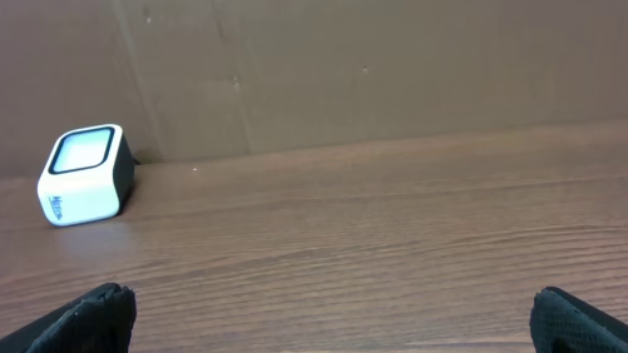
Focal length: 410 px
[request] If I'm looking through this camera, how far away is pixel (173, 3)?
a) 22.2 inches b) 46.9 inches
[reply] a
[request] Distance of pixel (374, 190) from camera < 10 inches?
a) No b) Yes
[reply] a
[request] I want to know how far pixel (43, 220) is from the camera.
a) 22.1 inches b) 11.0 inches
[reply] a
